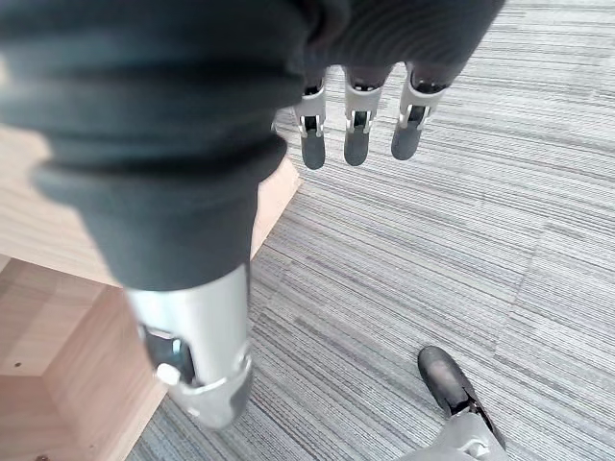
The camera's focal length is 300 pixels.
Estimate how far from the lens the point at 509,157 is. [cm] That's 65.4 centimeters.
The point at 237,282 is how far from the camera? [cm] Maybe 7.3 centimeters.
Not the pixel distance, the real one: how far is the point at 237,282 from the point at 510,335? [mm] Roughly 632 millimeters in a straight line.
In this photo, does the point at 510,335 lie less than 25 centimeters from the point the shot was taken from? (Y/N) N
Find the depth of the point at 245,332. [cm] 8.4 centimeters from the camera.
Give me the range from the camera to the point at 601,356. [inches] Its depth is about 19.3 inches.
